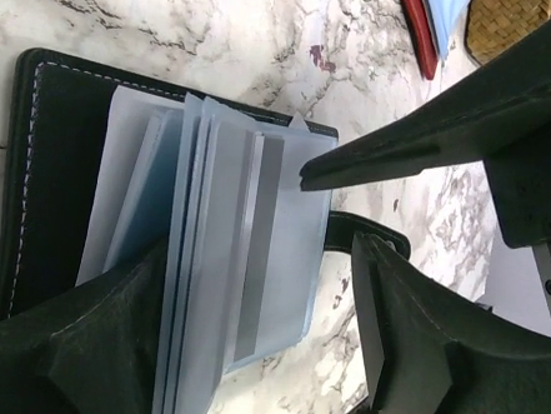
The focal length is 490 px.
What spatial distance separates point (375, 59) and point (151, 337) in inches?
8.14

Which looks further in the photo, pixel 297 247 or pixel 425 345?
pixel 297 247

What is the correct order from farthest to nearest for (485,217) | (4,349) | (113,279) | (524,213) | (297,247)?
1. (485,217)
2. (297,247)
3. (524,213)
4. (113,279)
5. (4,349)

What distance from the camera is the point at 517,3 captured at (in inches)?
14.91

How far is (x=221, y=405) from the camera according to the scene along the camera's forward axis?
0.204m

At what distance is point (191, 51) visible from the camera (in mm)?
153

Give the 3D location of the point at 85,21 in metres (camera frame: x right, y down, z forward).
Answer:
(-0.048, -0.046, 0.121)

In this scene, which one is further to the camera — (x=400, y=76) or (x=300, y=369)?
(x=400, y=76)

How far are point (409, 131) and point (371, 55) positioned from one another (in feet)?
0.404

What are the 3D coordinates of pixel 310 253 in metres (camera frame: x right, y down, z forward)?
(0.016, 0.020, 0.220)

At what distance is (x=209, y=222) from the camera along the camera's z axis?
152mm

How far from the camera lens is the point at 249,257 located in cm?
18.2

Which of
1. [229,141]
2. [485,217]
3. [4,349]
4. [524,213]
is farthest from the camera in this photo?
[485,217]

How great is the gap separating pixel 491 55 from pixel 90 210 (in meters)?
0.394

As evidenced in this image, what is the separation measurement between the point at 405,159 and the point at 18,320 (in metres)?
0.128

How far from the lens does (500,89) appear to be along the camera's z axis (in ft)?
0.459

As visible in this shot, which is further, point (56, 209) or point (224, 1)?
point (224, 1)

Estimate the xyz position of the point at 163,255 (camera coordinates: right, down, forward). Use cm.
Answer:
(-2.8, 1.2, 12.6)

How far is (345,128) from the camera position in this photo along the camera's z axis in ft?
0.822

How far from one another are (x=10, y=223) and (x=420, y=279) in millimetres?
91

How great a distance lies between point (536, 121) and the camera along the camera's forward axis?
0.519ft

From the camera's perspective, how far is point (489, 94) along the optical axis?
0.142 meters

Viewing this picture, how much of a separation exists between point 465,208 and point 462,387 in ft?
1.645
